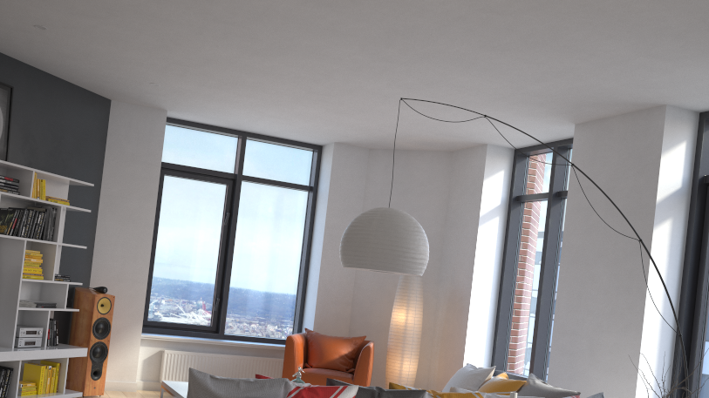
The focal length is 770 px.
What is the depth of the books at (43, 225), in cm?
699.7
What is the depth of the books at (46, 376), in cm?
704.3
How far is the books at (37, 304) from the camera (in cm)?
702.6
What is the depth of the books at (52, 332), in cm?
713.5
